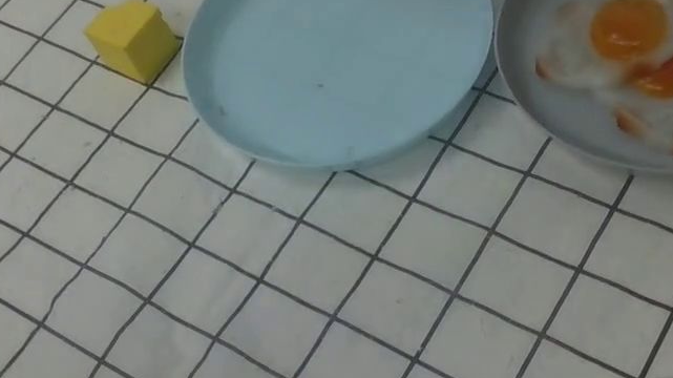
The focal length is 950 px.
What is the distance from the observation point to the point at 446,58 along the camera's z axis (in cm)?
56.2

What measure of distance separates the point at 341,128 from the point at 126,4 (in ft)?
0.537

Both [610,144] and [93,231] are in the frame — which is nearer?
[610,144]

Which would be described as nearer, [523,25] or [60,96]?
[523,25]

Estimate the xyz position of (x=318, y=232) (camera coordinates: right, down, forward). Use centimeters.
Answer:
(-1.0, 2.4, 51.9)

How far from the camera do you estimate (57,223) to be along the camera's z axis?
559 millimetres

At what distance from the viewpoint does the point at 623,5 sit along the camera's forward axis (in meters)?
0.538

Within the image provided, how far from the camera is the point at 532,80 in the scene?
54.1 centimetres

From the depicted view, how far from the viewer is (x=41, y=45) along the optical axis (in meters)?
0.647

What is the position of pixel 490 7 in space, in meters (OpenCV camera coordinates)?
(0.090, -0.105, 0.559)

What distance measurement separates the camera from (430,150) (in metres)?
0.534

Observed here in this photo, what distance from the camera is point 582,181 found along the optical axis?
1.653 ft

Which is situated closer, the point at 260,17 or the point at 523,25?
the point at 523,25

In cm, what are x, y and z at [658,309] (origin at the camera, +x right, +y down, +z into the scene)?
(15.4, 5.8, 45.7)

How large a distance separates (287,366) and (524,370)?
0.118m

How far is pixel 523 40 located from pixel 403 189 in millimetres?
116

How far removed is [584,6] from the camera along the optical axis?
1.836ft

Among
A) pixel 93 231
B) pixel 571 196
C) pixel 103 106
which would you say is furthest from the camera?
pixel 103 106

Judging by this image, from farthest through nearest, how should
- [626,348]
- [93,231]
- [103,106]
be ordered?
[103,106]
[93,231]
[626,348]

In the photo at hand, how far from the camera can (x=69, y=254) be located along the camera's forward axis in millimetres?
545

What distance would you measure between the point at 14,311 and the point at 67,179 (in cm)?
8.9

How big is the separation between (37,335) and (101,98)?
0.165 m

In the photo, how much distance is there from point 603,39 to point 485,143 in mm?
87
